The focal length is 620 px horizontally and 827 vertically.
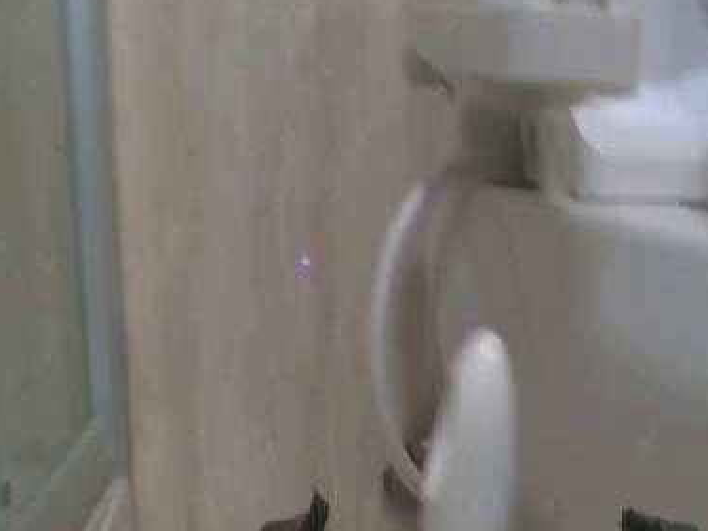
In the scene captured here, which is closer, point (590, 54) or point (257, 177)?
point (590, 54)

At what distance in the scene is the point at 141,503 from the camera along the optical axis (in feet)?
2.400

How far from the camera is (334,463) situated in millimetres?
746

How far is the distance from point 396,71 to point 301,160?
0.421 feet

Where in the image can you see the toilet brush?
[467,467]

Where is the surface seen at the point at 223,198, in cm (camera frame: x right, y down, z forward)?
(-13.6, -5.2, 70.2)

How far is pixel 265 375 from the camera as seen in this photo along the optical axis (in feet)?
2.393

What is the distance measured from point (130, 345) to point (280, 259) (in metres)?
0.173

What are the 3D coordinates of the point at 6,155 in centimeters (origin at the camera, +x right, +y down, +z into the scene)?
(-27.5, -6.4, 55.2)

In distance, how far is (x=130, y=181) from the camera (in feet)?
2.253

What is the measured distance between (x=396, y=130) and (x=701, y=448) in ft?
1.596

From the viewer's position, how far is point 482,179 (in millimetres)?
503

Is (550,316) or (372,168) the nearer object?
(550,316)

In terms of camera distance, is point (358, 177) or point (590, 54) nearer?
point (590, 54)

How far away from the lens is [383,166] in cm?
70.8

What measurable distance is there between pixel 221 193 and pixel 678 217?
495 mm

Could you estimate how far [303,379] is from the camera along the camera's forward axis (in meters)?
0.733

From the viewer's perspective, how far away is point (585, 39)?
25.3 cm
